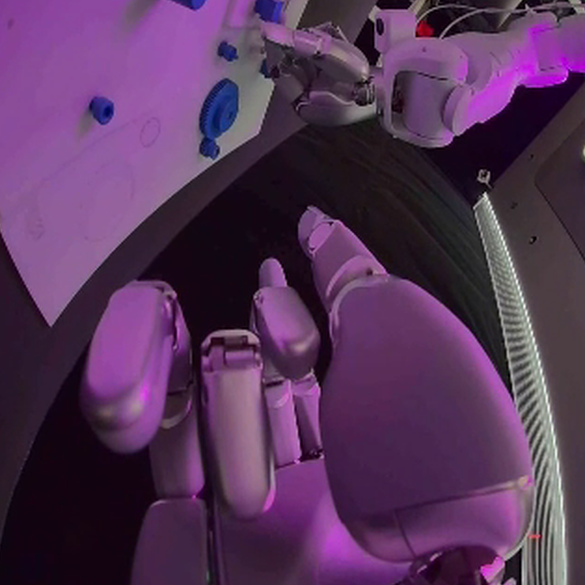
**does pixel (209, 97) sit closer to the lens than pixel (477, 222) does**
yes

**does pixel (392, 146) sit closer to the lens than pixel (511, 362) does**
no

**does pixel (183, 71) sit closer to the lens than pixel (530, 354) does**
yes

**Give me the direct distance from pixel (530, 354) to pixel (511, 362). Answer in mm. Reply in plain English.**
Somewhere around 136 mm.

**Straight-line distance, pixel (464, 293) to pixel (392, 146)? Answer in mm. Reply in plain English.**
About 1250 mm, straight-line.

